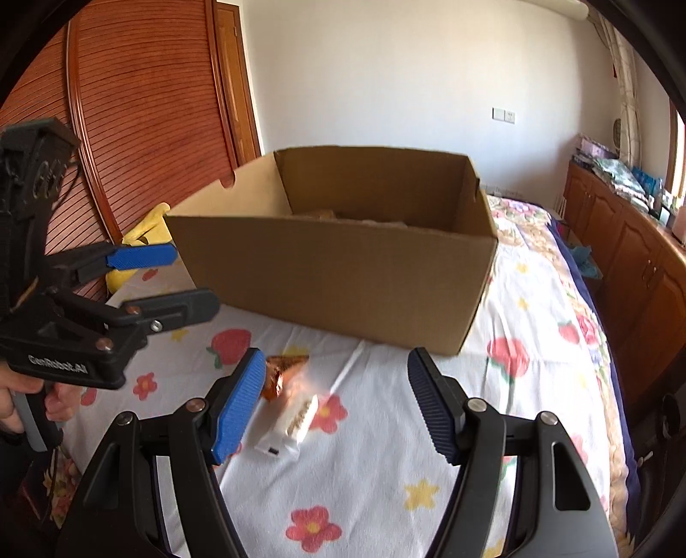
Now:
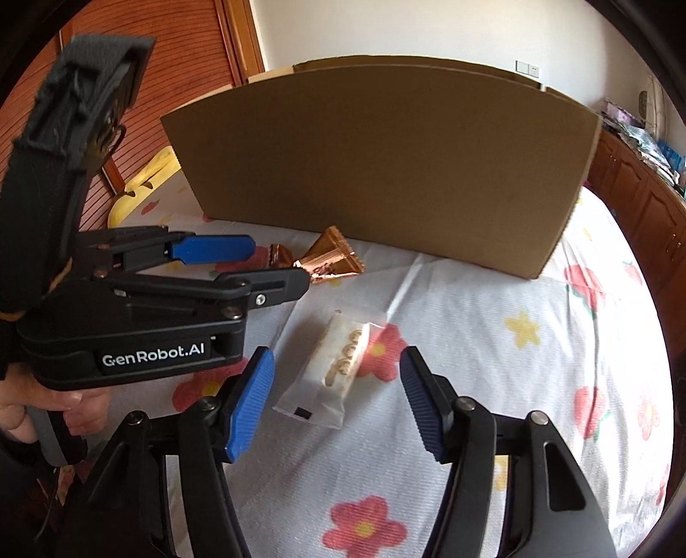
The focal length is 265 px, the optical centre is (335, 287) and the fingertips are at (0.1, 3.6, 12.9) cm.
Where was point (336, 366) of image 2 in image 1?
[294, 422]
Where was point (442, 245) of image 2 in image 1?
[380, 332]
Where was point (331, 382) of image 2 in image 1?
[291, 432]
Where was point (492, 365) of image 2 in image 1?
[407, 424]
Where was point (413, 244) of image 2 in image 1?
[358, 332]
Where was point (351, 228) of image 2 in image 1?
[313, 318]
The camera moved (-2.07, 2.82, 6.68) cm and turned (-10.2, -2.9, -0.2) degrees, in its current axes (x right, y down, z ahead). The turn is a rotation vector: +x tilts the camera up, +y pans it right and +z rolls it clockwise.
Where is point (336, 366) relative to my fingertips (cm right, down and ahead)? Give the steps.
Match in image 1: (294, 422)
Lens distortion: too large to triangulate
Depth by eye ≈ 11.8 cm
Right of the camera = (x - centre x) * depth / focal length = (336 - 335) * 11.8 / 265 = 0.0 cm
Down from the camera = (y - centre y) * depth / focal length = (366 - 287) * 11.8 / 265 = 3.5 cm
Offset = (right, down, depth) - fingertips = (0.0, 3.5, 11.8) - (0.1, 3.6, 12.9) = (-0.1, -0.1, -1.1) cm
Is that point where the fingertips would close? yes
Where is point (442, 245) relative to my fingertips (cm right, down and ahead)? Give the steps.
Match in image 1: (380, 332)
Lens distortion: too large to triangulate
Depth by eye ≈ 16.0 cm
Right of the camera ≈ 6.9 cm
Down from the camera ≈ -2.7 cm
Offset = (right, down, depth) - fingertips = (6.9, -2.7, 16.0) - (0.1, 3.6, 12.9) = (6.8, -6.3, 3.1) cm
Is that point where the fingertips would close? no
